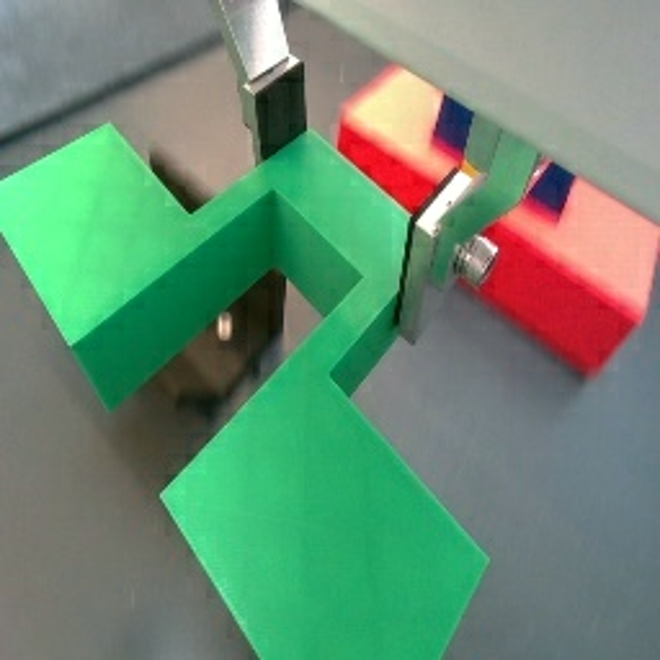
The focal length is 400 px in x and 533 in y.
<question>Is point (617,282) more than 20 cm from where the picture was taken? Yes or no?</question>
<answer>Yes.</answer>
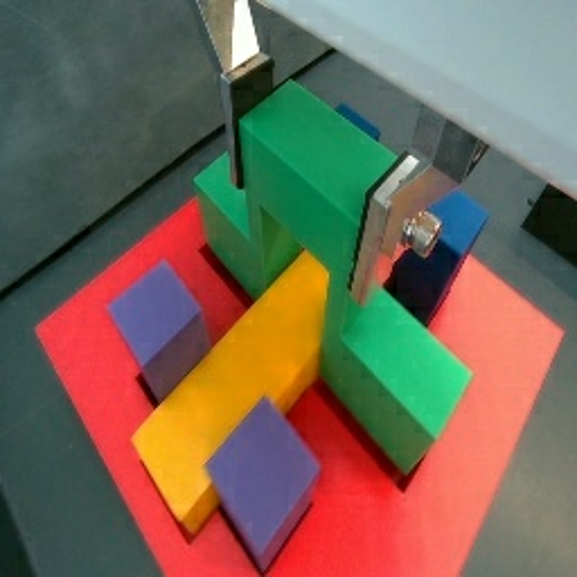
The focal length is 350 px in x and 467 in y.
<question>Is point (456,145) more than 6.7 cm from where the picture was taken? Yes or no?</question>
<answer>Yes.</answer>
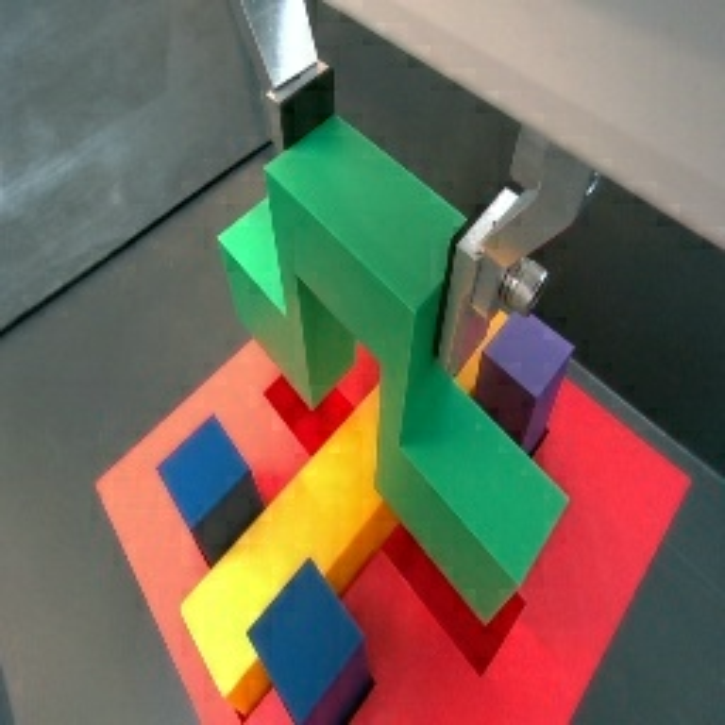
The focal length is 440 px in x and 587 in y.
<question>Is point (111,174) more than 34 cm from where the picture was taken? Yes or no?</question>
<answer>Yes.</answer>
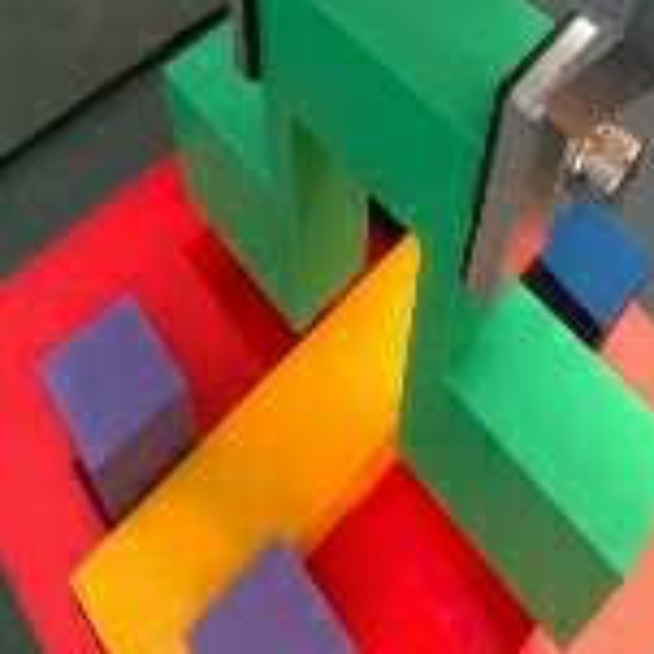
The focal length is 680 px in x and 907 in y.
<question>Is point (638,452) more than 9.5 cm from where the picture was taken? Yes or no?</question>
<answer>Yes.</answer>
